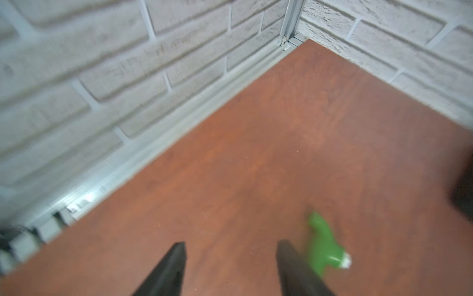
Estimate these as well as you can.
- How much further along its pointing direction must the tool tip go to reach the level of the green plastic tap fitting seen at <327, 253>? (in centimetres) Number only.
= 6.8
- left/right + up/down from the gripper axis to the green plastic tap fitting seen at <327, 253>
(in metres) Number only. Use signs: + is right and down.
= (0.118, 0.112)
